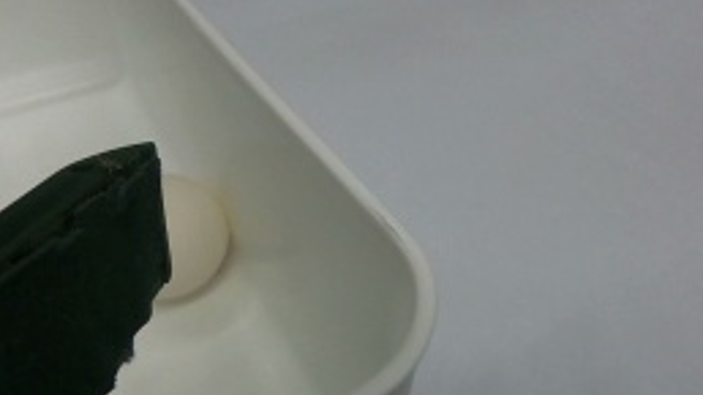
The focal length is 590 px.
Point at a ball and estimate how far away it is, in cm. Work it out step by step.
Position in the image: (194, 235)
Edge pixels: (192, 294), (199, 183)
Apparent size = sqrt((199 - 192)**2 + (294 - 183)**2) = 111 px
Actual size ~ 3.7 cm
Distance from the camera = focal length * actual size / apparent size = 590 * 3.7 / 111 = 19.7 cm
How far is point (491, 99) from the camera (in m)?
0.305
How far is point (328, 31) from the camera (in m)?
0.352
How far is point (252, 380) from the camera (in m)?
0.181
